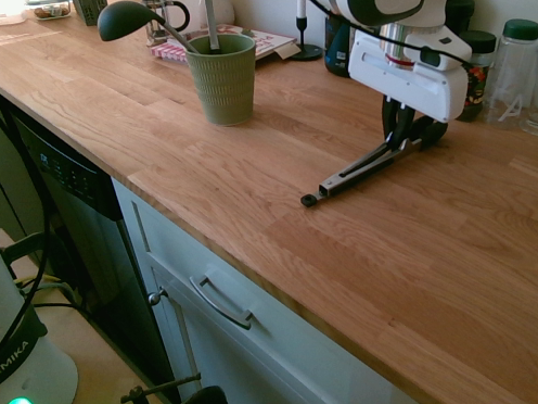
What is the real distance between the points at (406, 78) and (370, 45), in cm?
8.0
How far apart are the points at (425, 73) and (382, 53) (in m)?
0.082
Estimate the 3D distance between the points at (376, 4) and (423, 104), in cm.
18.0
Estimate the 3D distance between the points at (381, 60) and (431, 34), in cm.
9.9
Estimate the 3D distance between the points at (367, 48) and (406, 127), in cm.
13.9
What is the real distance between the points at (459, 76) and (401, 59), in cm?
8.3
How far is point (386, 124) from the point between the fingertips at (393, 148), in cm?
4.8
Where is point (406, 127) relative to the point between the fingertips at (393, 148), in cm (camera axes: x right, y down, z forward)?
1.5, -3.3, -3.4
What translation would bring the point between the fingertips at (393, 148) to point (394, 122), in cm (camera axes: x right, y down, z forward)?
-0.4, -4.2, -3.7
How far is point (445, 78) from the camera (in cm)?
56.8
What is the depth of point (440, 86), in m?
0.585
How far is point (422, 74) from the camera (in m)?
0.605
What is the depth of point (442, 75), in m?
0.569
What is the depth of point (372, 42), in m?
0.653
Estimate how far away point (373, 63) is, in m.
0.667
